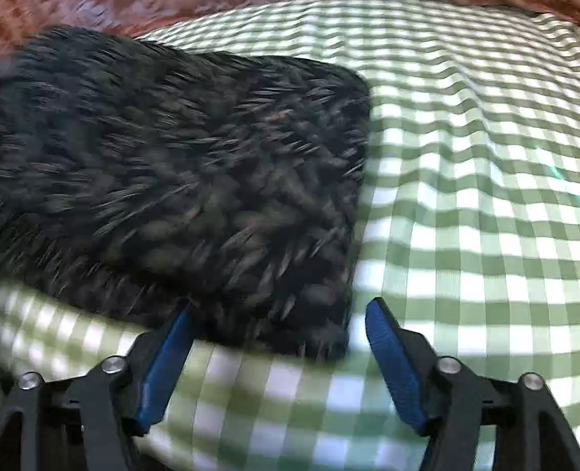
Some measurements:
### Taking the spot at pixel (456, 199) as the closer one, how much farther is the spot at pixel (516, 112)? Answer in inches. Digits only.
1.4

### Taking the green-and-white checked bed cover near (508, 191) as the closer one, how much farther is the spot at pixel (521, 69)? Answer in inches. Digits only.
2.8

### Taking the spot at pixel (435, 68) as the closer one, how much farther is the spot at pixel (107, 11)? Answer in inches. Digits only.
6.0

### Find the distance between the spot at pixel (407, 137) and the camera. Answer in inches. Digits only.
8.7

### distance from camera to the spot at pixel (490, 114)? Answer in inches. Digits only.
8.8

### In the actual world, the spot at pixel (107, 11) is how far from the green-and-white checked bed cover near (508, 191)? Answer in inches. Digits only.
27.5

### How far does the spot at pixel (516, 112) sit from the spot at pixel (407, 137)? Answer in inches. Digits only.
5.1

